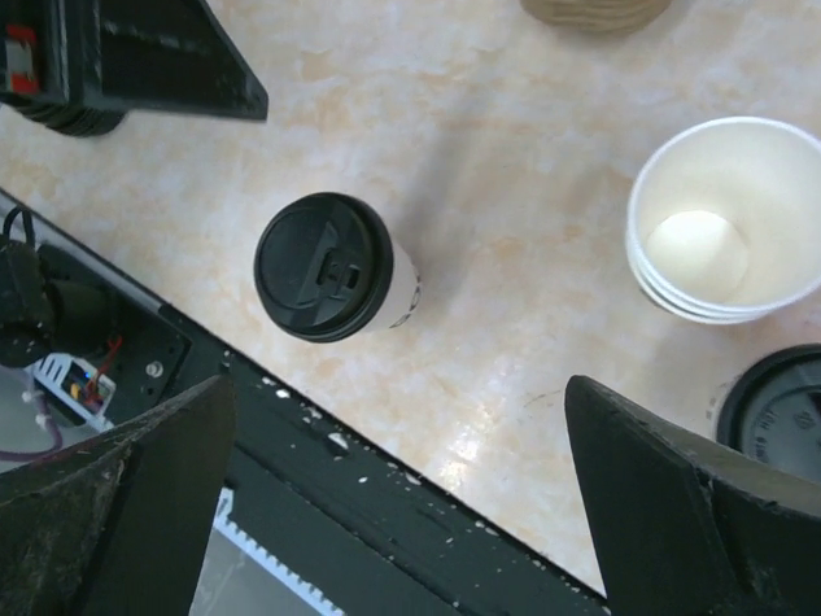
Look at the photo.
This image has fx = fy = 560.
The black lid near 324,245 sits 32.4 centimetres from the camera.
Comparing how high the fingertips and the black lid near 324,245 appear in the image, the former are lower.
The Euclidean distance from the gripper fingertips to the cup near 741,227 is 27.7 centimetres.
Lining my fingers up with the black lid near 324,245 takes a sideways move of 4.8 centimetres to the left.
